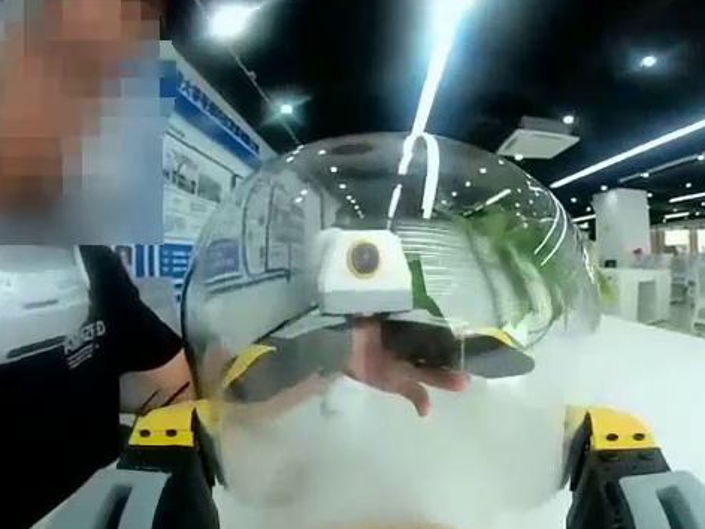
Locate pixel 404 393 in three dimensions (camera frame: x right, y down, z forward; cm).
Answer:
(1.2, 3.1, 7.1)

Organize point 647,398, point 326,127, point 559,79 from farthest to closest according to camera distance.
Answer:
point 326,127, point 559,79, point 647,398

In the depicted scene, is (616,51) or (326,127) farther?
(326,127)

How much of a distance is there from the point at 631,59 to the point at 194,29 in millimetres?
3646

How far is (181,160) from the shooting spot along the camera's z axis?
2109mm

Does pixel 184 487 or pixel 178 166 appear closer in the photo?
pixel 184 487

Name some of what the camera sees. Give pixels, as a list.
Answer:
- dark shirt (36,383)

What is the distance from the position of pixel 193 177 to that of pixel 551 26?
3.13 m

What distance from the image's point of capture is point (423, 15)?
1.81 meters

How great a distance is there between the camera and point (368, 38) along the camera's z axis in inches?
85.77

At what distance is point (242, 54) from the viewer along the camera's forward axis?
239.2cm

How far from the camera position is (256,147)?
3.63m

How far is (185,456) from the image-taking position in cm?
6.7

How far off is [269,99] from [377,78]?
4.309 feet

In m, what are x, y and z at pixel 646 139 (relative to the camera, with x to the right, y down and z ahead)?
(3.639, -1.594, 2.450)

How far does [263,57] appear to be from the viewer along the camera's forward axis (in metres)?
2.47

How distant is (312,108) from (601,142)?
147.76 inches

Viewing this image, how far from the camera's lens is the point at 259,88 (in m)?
3.03
